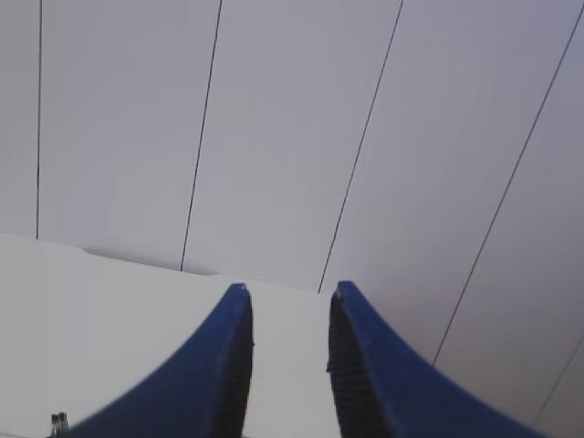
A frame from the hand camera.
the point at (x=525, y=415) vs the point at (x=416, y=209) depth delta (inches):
11
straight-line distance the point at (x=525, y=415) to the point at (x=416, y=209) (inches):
33
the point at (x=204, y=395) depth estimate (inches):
3
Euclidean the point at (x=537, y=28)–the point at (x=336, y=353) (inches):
42
